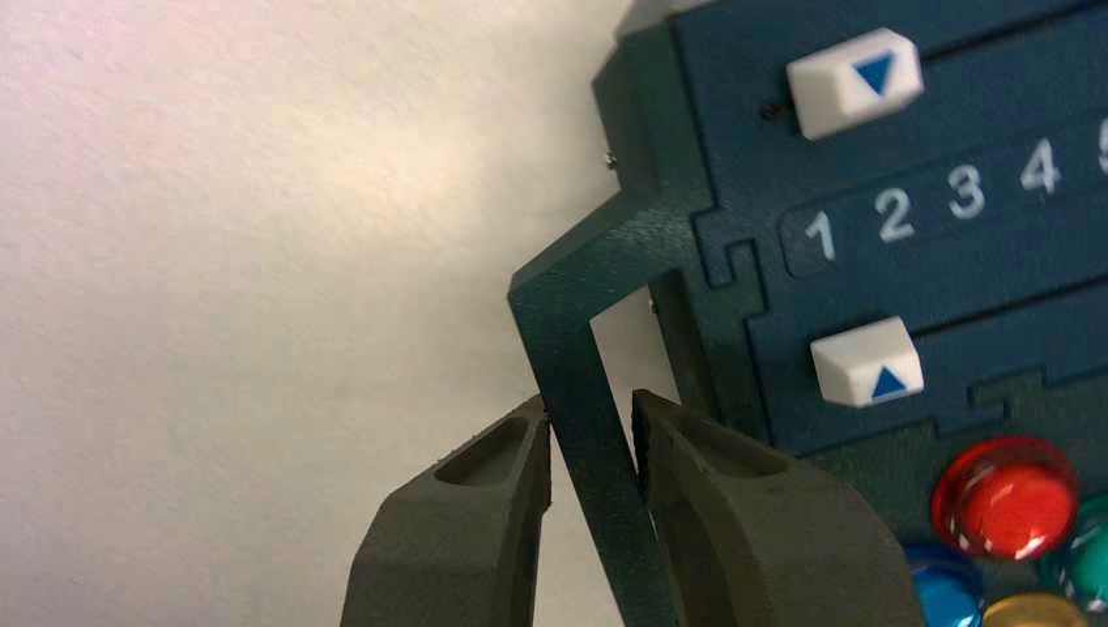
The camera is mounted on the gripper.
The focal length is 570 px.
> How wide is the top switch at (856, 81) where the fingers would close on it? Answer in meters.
0.014 m
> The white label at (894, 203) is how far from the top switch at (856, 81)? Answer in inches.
1.2 in
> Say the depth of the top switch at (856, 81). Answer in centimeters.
9.7 cm
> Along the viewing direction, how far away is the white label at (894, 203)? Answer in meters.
0.114 m
